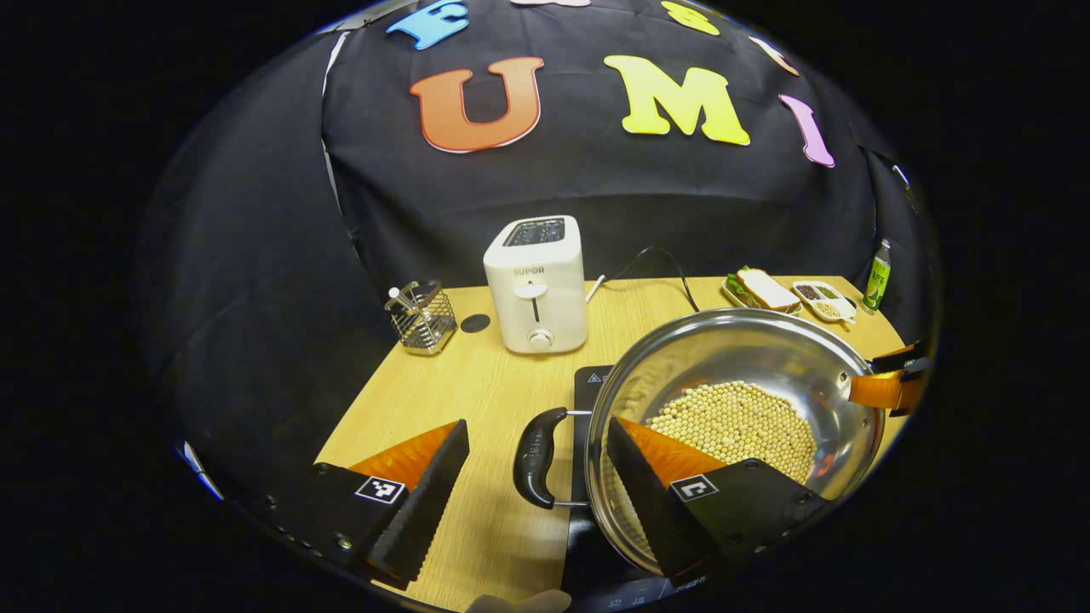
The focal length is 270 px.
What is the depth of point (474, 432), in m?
0.259
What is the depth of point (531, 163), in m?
0.475
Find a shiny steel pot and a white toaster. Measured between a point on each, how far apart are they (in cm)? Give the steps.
Shiny steel pot: pixel (762, 347), depth ≈ 19.1 cm
White toaster: pixel (535, 252), depth ≈ 29.4 cm
Gap across the image ≈ 24.1 cm
Depth gap = 29.4 − 19.1 = 10.3 cm
Distance = √(gap across the image² + depth gap²) = √(24.1² + 10.3²) = 26.2 cm
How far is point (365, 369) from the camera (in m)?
0.604
